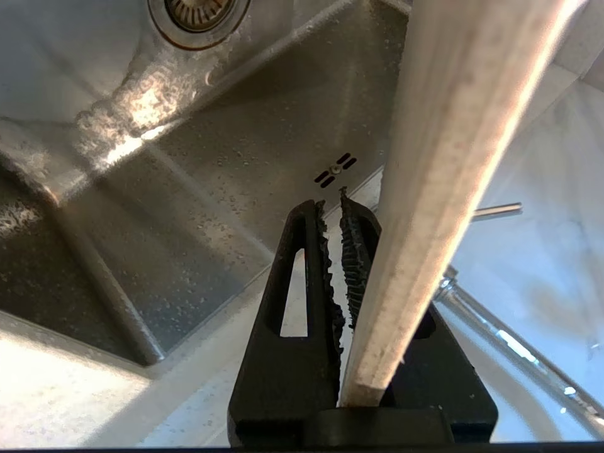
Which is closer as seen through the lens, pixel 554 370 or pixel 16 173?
pixel 16 173

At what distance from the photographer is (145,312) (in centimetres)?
36.1

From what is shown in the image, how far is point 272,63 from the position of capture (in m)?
0.474

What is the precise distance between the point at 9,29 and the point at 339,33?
1.128 feet

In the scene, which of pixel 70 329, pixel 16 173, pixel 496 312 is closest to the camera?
pixel 70 329

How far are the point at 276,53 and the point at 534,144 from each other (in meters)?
0.363

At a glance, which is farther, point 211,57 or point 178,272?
point 211,57

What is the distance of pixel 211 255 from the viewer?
0.384 meters

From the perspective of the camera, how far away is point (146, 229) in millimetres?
392

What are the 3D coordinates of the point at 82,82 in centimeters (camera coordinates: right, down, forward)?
(-19.5, -12.7, 35.1)

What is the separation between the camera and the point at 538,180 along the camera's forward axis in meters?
0.526

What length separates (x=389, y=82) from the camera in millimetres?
466

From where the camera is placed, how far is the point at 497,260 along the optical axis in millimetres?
480

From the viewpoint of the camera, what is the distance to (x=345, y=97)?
45.8 cm

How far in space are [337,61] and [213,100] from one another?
15.3cm

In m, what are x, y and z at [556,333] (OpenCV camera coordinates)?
(0.281, 0.118, 0.449)

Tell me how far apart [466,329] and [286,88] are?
326mm

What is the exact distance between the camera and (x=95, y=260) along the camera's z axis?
1.222 ft

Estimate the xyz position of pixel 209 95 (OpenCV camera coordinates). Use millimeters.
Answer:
(-104, -146, 449)

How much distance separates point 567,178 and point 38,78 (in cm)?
59.9

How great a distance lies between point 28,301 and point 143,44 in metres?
0.258

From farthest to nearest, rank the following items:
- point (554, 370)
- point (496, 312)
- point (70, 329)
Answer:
1. point (496, 312)
2. point (554, 370)
3. point (70, 329)
